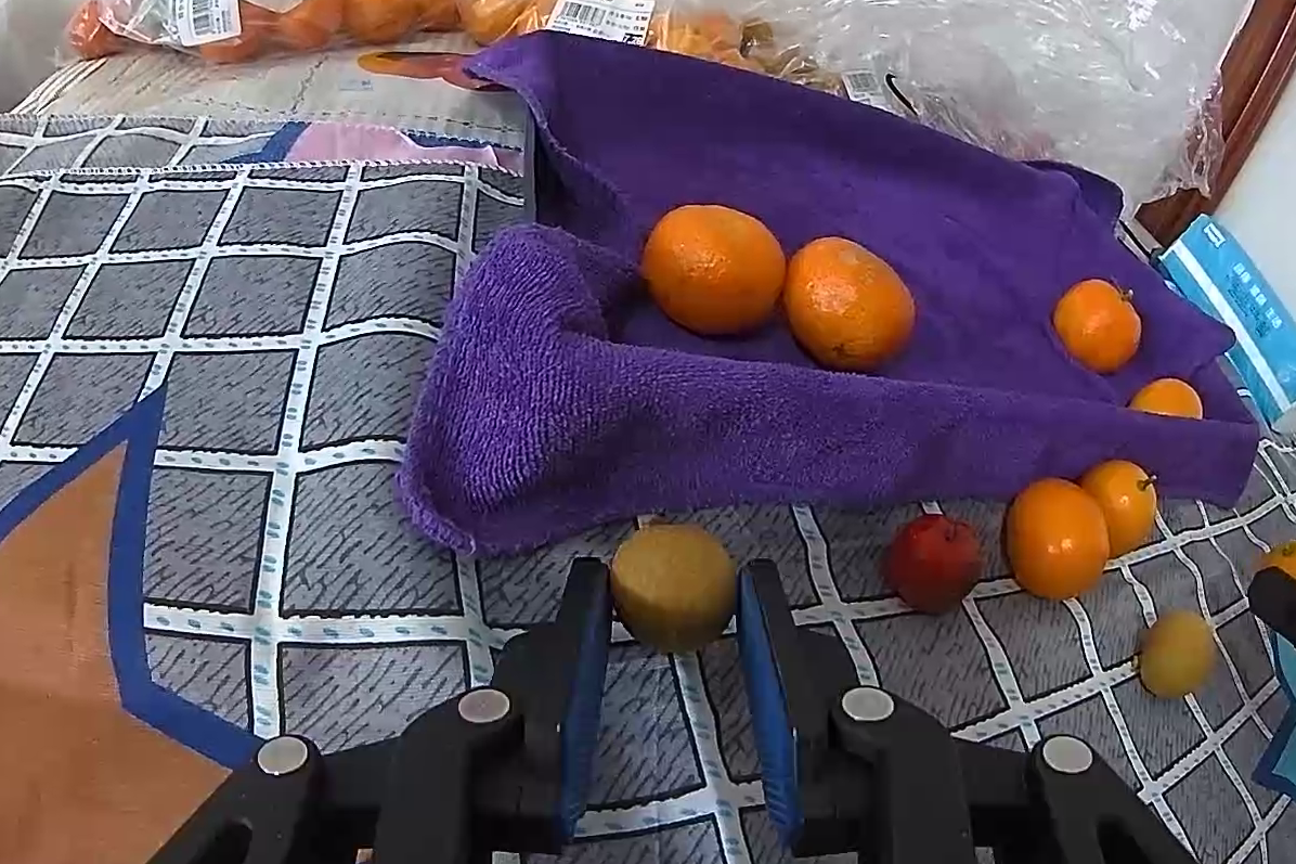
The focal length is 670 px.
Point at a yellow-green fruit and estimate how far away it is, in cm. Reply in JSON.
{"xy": [673, 578], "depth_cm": 11.1}
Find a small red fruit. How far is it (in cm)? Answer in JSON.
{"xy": [932, 558], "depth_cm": 14.6}
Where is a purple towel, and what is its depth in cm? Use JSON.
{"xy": [565, 407], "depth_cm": 12.3}
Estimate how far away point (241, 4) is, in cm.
21.3
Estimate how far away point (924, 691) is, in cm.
13.7
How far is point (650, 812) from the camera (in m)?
0.103
